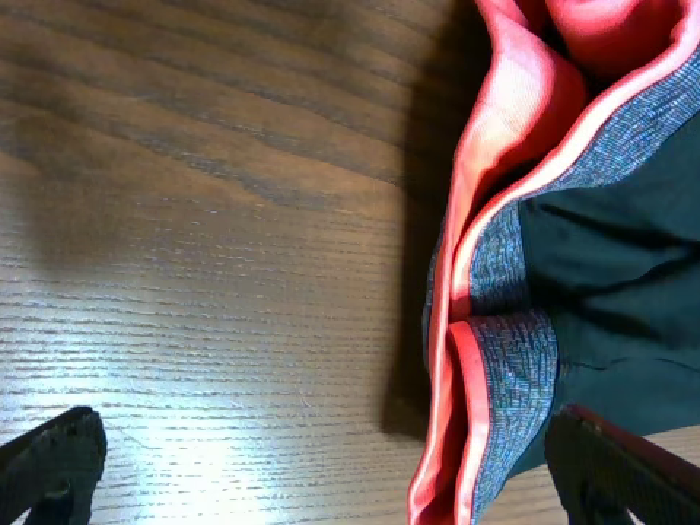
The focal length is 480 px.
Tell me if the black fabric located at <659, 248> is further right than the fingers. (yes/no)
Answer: Yes
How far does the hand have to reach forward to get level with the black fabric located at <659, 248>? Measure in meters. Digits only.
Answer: 0.150
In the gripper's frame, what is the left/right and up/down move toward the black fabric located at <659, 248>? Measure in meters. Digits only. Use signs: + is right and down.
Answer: [0.171, 0.027]
